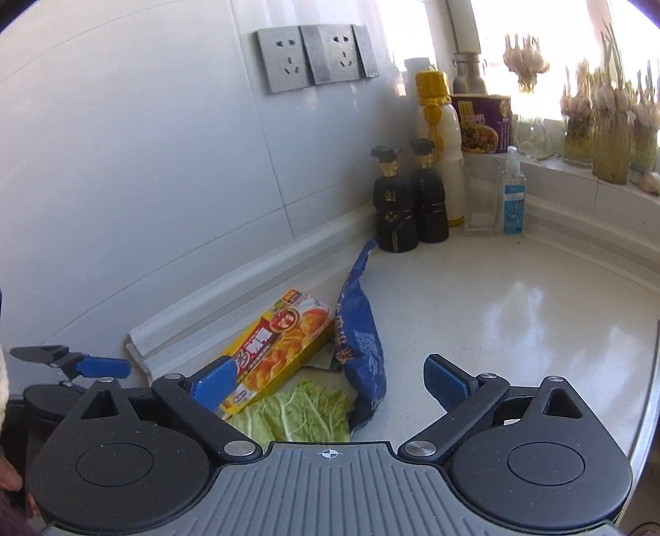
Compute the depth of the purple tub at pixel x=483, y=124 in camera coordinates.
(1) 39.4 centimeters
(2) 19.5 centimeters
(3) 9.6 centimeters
(1)
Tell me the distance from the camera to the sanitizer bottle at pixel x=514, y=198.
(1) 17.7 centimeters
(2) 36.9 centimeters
(2)
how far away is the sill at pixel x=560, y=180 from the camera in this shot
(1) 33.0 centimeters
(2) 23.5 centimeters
(1)
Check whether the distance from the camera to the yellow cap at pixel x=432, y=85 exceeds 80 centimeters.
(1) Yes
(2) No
(2)
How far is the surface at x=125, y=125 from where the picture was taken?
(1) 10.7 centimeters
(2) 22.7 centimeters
(2)
